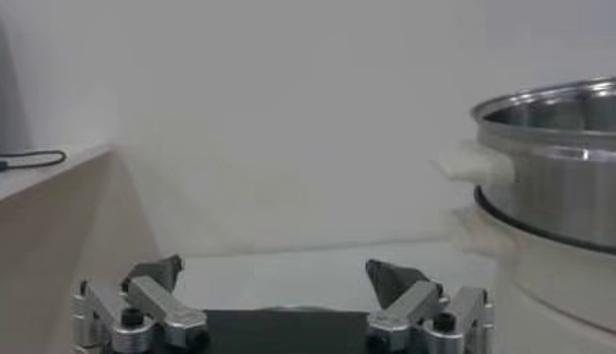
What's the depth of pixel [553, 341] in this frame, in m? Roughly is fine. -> Estimated at 0.36 metres.
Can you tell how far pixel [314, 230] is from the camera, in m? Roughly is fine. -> Maybe 0.72 metres.
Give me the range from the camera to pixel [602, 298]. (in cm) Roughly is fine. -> 31 centimetres from the camera.
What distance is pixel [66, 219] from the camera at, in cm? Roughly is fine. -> Around 77 centimetres.
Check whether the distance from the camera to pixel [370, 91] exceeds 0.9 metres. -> no
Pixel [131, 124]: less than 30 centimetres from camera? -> no
